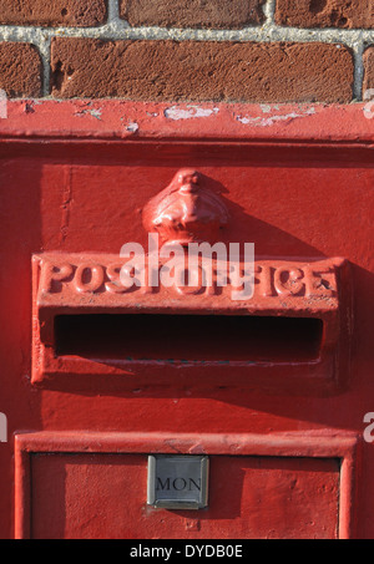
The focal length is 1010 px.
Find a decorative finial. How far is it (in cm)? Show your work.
Position in the image: (186, 211)
Endpoints: (143, 214), (226, 208)
Size in pixels = sqrt((226 - 143)^2 + (214 - 208)^2) = 83 px
Real size: about 5.8 cm
Depth = focal length * real size / size in pixels = 1010 * 5.8 / 83 = 70.6 cm
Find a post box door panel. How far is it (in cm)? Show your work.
Position in the image: (231, 486)
Endpoints: (16, 486), (353, 486)
Size in pixels = 353 - 16 = 337 px
Real size: about 24.0 cm
Depth = focal length * real size / size in pixels = 1010 * 24.0 / 337 = 71.9 cm
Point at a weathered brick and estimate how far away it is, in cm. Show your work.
Position in the image: (201, 70)
Endpoints: (51, 67), (350, 75)
Size in pixels = sqrt((350 - 51)^2 + (75 - 67)^2) = 299 px
Real size: about 21.4 cm
Depth = focal length * real size / size in pixels = 1010 * 21.4 / 299 = 72.3 cm
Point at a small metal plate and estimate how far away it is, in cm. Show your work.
Position in the image: (178, 482)
Endpoints: (148, 478), (207, 484)
Size in pixels = sqrt((207 - 148)^2 + (484 - 478)^2) = 59 px
Real size: about 4.2 cm
Depth = focal length * real size / size in pixels = 1010 * 4.2 / 59 = 71.9 cm
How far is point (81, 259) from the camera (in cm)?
70.8
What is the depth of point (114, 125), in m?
0.706
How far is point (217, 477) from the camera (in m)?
0.718
